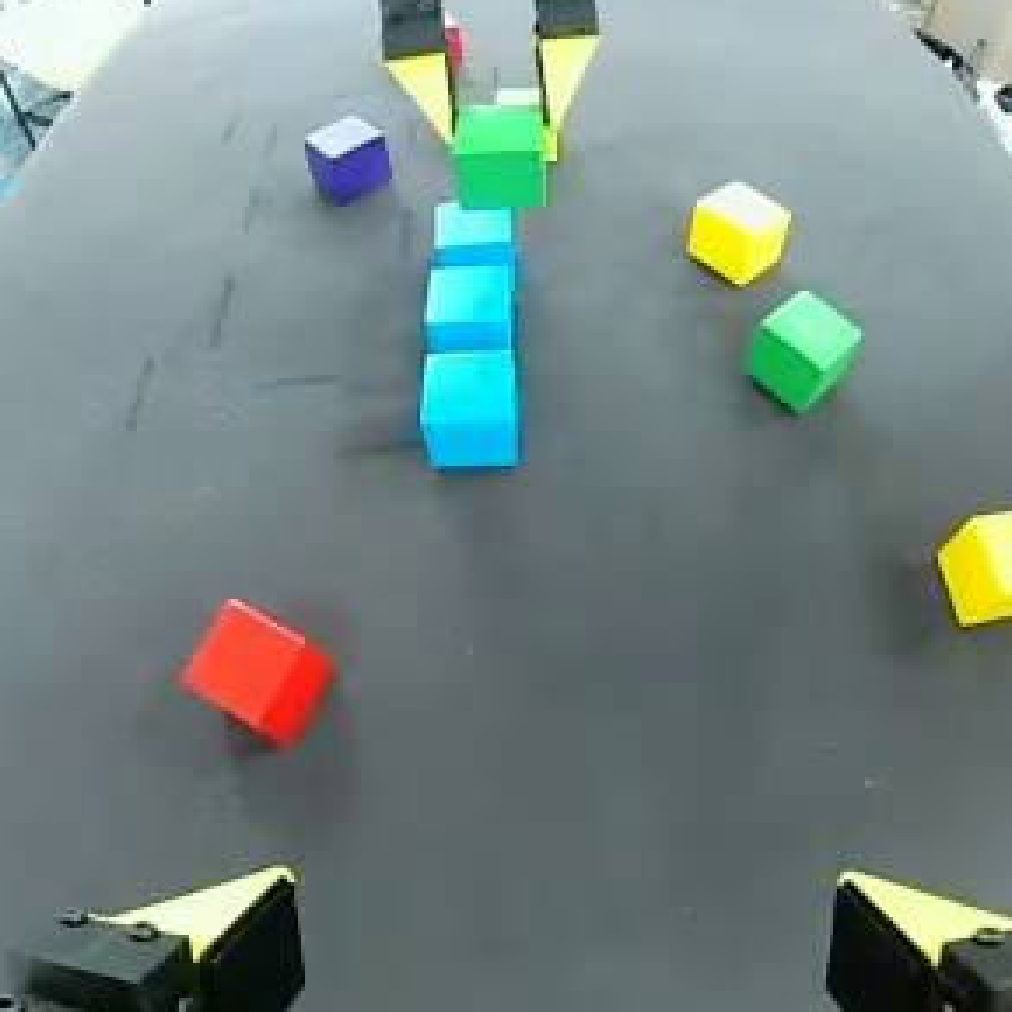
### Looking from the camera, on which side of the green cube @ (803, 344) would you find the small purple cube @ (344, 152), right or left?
left

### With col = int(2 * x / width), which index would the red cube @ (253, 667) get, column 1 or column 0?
column 0

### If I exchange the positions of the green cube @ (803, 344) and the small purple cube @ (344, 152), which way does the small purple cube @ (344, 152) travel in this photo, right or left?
right

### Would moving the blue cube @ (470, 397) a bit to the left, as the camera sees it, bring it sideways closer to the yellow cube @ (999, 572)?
no

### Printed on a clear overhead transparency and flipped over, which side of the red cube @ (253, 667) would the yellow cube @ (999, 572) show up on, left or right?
left

